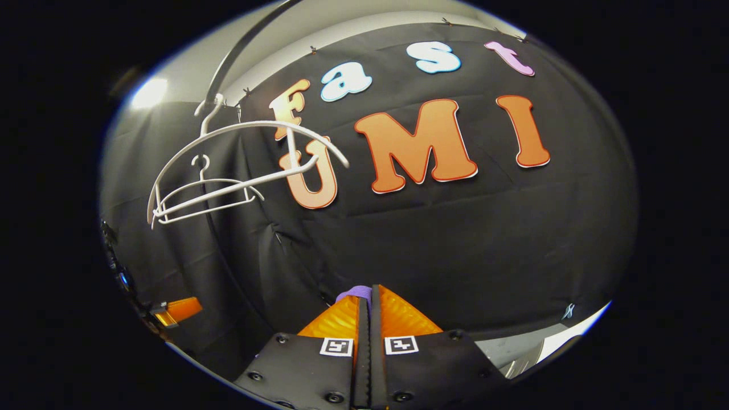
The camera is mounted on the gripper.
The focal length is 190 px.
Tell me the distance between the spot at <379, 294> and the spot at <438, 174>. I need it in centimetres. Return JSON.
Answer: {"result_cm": 55.2}
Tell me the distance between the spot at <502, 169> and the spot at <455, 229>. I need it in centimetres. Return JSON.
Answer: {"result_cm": 30.1}
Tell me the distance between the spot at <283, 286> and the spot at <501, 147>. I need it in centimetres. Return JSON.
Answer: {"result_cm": 125.9}
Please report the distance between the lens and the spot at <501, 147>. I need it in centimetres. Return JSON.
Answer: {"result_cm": 45.8}
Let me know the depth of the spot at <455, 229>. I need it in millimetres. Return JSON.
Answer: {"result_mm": 596}
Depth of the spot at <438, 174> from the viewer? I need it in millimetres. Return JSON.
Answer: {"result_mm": 574}
